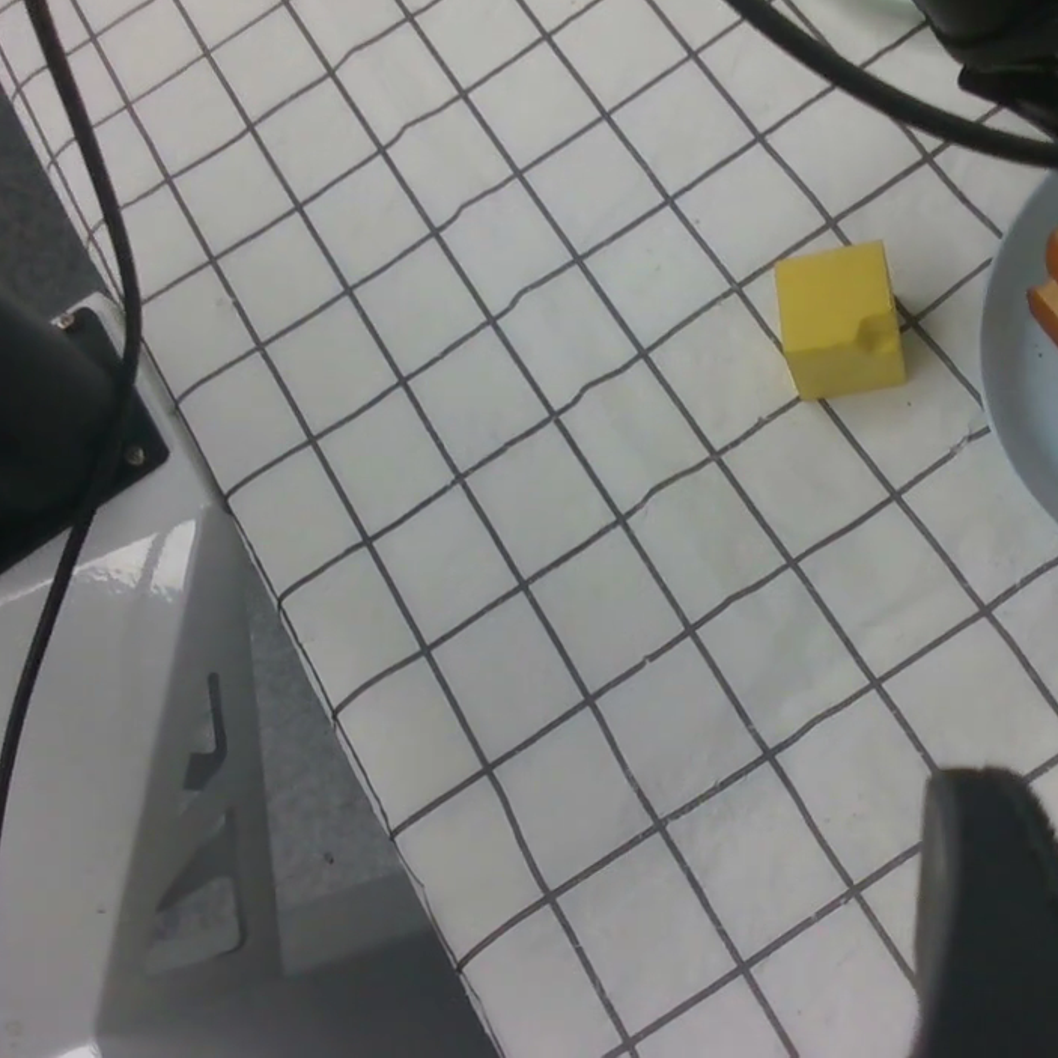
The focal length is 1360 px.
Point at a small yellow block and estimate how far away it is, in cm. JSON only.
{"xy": [836, 288], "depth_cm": 43.1}
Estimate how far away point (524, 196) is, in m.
0.517
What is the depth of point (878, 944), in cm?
39.2
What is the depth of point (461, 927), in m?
0.427
